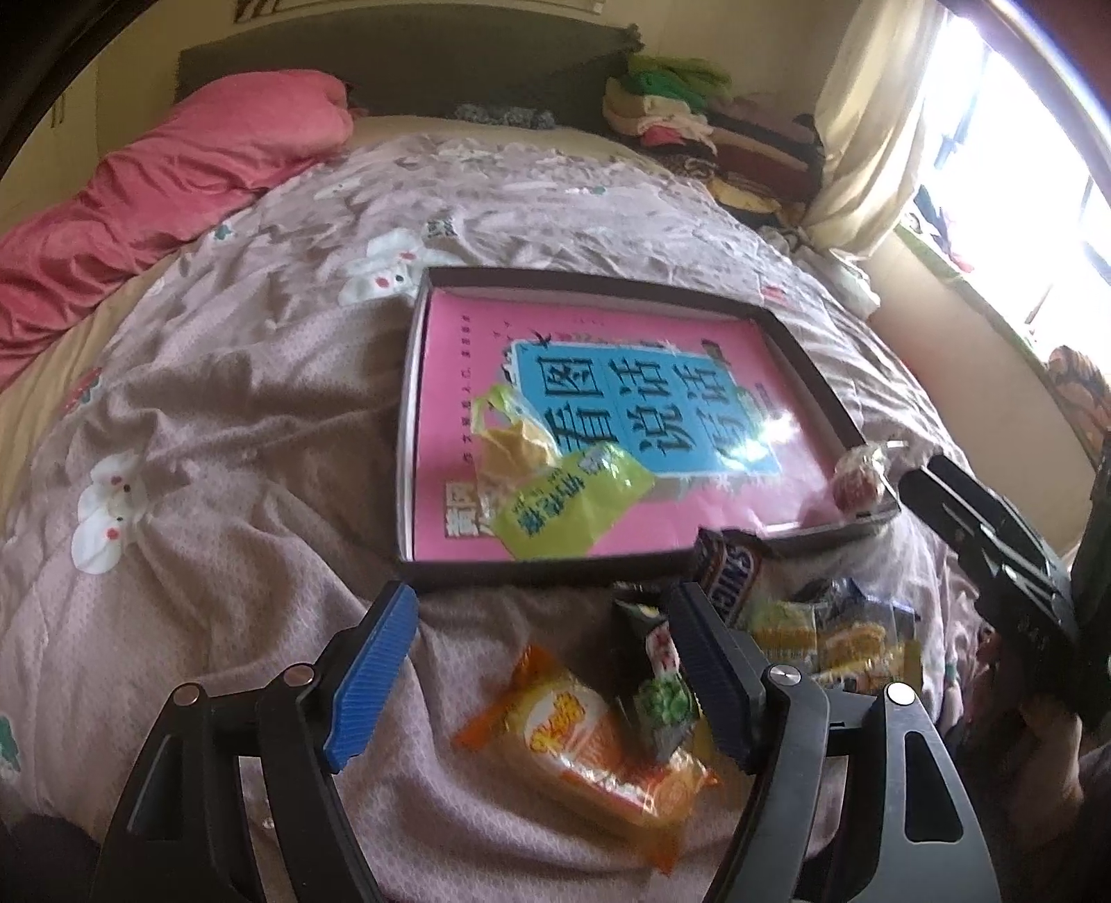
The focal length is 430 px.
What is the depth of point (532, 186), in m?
0.558
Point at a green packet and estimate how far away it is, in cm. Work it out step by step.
Position in the image: (575, 501)
Endpoints: (541, 473), (602, 535)
Span in the image = √((602 - 541)² + (535 - 473)²) = 87 px
Real span ≈ 4.1 cm
Distance = focal length × real span / span in the image = 430 × 4.1 / 87 = 20.3 cm
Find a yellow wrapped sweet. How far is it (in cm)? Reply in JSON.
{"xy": [510, 444], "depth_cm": 18.9}
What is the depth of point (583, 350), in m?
0.285
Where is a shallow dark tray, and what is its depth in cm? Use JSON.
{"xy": [527, 570], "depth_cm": 16.0}
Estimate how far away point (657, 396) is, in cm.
26.8
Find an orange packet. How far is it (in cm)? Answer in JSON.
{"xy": [596, 749], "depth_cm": 12.8}
